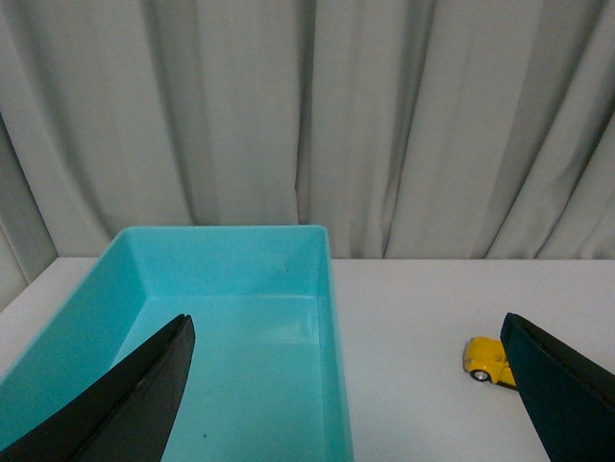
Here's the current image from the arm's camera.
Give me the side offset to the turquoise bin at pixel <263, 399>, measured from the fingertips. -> 0.050 meters to the left.
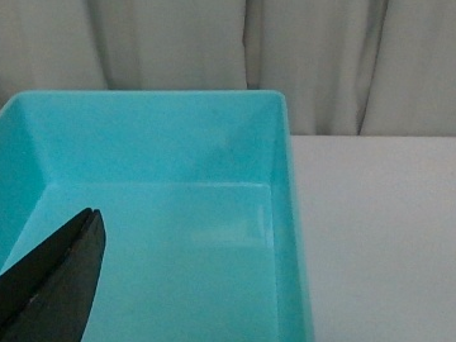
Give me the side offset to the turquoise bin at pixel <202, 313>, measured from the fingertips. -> 0.047 meters to the left.
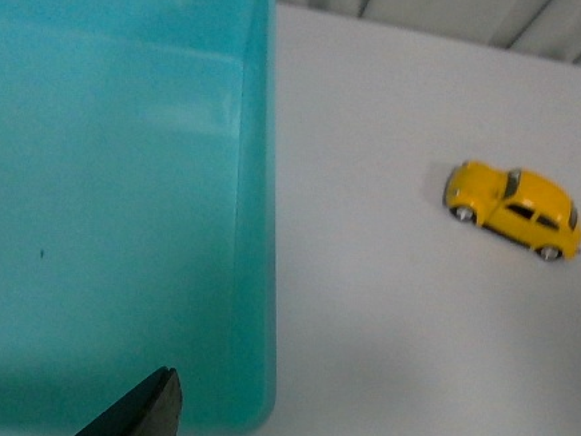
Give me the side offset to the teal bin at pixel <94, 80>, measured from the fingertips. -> 0.175 meters to the left.
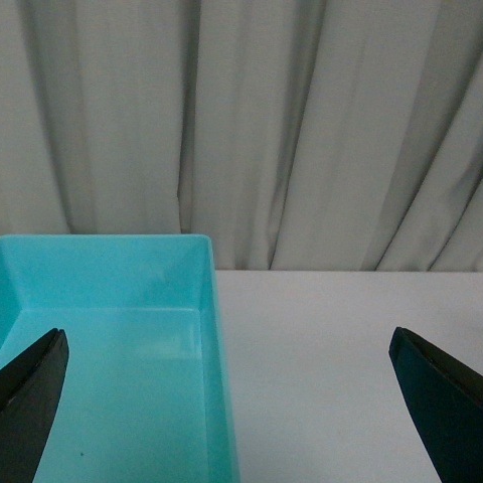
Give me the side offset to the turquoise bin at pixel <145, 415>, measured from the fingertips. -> 0.047 meters to the left.
